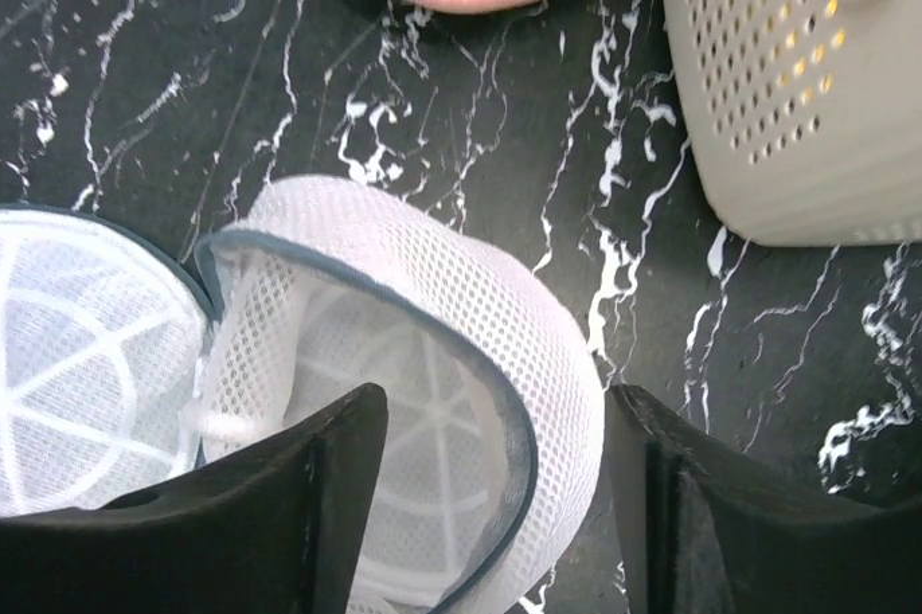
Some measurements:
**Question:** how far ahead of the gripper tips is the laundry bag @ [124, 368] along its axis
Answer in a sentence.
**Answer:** The along-axis distance from the fingertips to the laundry bag @ [124, 368] works out to 6.8 centimetres.

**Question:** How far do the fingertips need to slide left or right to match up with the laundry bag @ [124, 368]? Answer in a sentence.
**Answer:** To line the gripper up with the laundry bag @ [124, 368], it needs to move 16.6 centimetres left.

